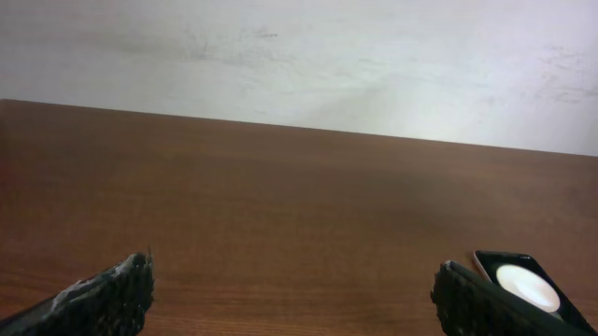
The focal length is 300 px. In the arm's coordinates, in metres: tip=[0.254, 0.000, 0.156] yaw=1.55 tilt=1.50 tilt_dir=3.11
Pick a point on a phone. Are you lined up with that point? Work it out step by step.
Phone: at (511, 270)
Going straight down, the gripper lands: below the picture
Error right in the picture ~ 0.255 m
Error up in the picture ~ 0.169 m
Picture right, in the arm's axes = (cos(yaw), sin(yaw)) = (cos(1.55), sin(1.55)) = (0.021, 1.000)
Picture up, in the arm's axes = (-sin(yaw), cos(yaw)) = (-1.000, 0.021)
Move = error right * picture right + error up * picture up = 0.255 * (0.021, 1.000) + 0.169 * (-1.000, 0.021) = (-0.164, 0.259) m
Target = tip + move = (0.254, 0.000) + (-0.164, 0.259) = (0.090, 0.259) m
Distance to move = sqrt((-0.164)**2 + 0.259**2) = 0.307 m
Lined up (within 0.02 m)? 0.307 >= 0.02, so no
